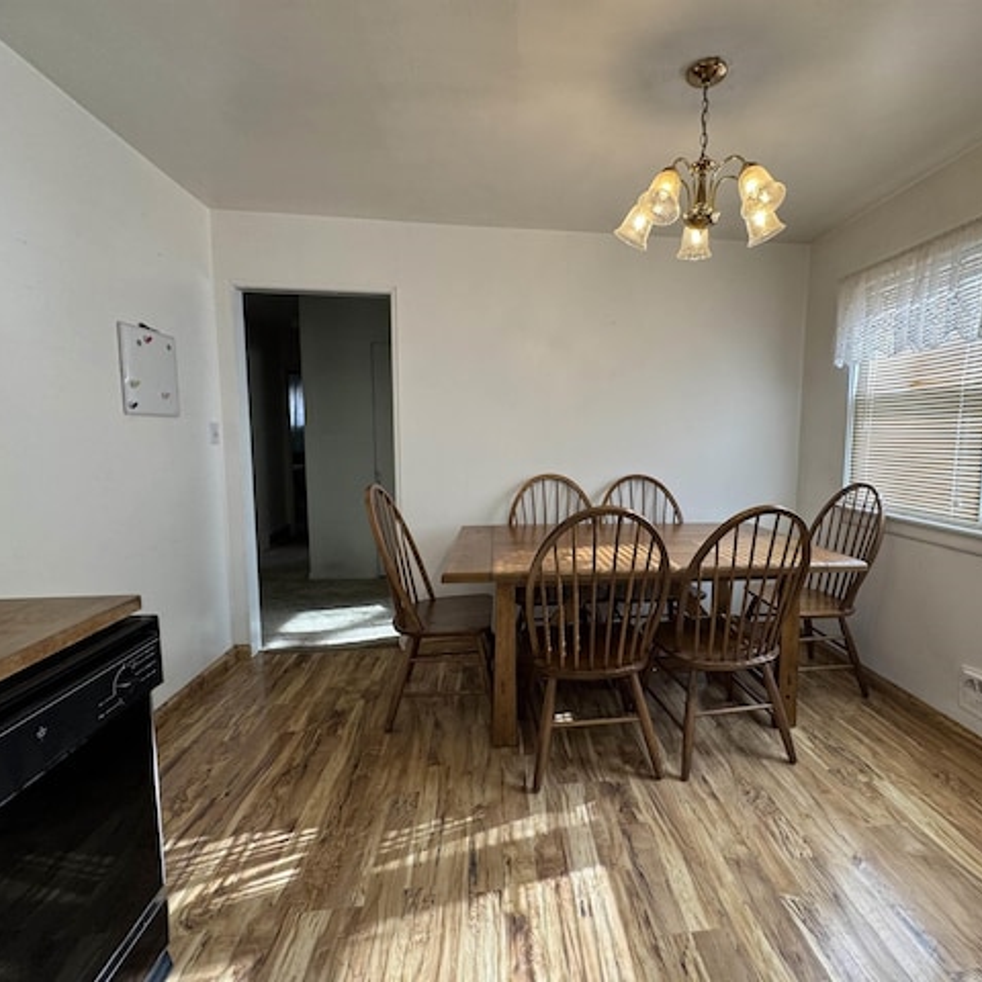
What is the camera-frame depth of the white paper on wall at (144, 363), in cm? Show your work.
Edges: (144, 323), (150, 416)
Real span across the view ≈ 37.8 cm
Span in the image = √((150 - 144)² + (416 - 323)²) = 93 px
Focal length ≈ 530 px
Distance = focal length · real span / span in the image = 530 · 37.8 / 93 = 215.4 cm
